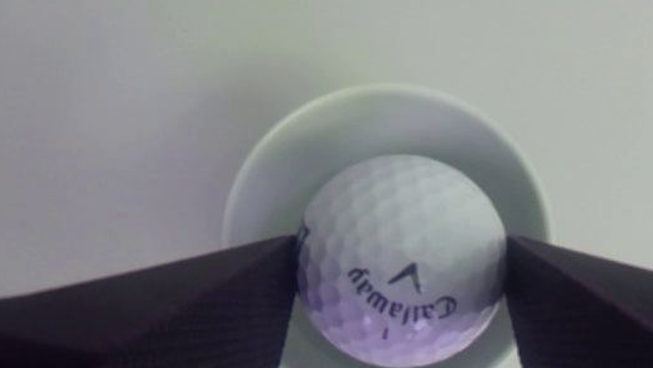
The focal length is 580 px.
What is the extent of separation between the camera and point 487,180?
14.6 cm

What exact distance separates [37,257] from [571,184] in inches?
9.74

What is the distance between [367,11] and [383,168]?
0.517 ft

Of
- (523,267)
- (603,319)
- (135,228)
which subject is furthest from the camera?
(135,228)

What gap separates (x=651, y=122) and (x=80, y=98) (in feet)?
0.919

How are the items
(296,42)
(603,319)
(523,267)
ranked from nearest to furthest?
1. (603,319)
2. (523,267)
3. (296,42)

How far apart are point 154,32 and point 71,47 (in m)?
0.050

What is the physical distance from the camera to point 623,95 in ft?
0.810

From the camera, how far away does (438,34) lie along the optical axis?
10.42 inches

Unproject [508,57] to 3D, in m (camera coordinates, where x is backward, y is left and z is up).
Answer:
(-0.258, -0.085, 0.059)

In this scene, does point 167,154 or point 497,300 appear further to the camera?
point 167,154

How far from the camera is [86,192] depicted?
0.257 m

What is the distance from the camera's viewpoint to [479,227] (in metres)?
0.129

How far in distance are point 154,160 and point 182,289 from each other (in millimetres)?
183

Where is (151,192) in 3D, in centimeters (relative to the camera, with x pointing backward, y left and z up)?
(-25.4, 7.9, -0.5)

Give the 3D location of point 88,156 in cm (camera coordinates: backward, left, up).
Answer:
(-26.2, 11.5, 1.0)

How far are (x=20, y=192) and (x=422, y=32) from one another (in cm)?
21.4

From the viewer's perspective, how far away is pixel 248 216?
0.151 meters

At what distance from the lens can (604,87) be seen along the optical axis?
249 mm

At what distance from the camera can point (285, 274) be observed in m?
0.138

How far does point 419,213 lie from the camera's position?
0.421 ft

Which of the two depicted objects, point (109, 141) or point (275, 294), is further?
point (109, 141)

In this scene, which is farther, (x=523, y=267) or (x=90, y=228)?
(x=90, y=228)
